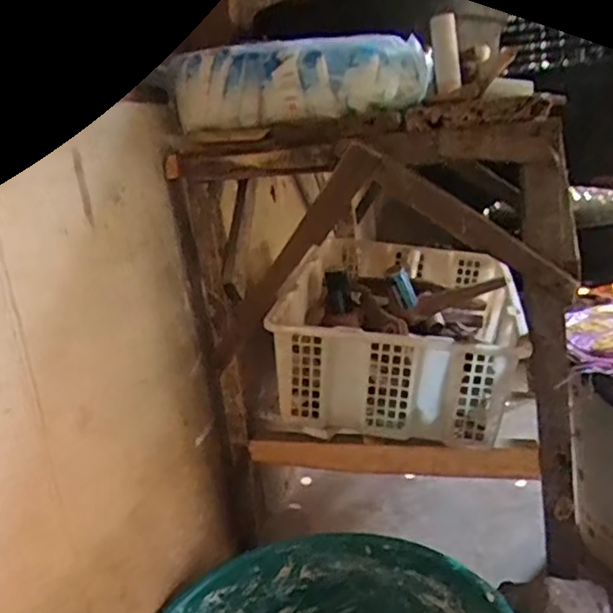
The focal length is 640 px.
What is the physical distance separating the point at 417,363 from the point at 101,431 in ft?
1.38

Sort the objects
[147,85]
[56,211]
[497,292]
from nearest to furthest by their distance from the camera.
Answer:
[56,211], [147,85], [497,292]

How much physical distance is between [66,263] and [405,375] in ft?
1.53

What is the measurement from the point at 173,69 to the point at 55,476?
628mm

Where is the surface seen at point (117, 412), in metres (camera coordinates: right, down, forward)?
(-0.226, 0.127, 0.770)

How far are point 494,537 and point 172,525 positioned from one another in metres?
0.64

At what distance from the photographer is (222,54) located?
0.93 meters

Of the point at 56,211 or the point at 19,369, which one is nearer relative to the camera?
the point at 19,369

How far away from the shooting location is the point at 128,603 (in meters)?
0.76

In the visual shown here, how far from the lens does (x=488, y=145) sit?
35.03 inches

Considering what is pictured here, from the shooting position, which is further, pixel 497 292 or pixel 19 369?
pixel 497 292

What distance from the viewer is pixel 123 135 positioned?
830 mm

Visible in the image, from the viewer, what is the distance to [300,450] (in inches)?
40.70

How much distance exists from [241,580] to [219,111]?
672 mm

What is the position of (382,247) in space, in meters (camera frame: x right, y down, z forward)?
(0.158, -0.122, 1.345)

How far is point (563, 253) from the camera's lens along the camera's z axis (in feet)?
2.77

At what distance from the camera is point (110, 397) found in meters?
0.76

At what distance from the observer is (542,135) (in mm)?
817

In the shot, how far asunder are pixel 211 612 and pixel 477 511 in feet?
1.93

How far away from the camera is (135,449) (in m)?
0.80

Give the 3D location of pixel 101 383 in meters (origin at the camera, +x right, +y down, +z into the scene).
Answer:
(-0.238, 0.089, 0.746)

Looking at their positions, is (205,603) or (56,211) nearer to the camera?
(56,211)

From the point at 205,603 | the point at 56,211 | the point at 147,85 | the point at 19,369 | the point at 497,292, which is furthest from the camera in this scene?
the point at 497,292
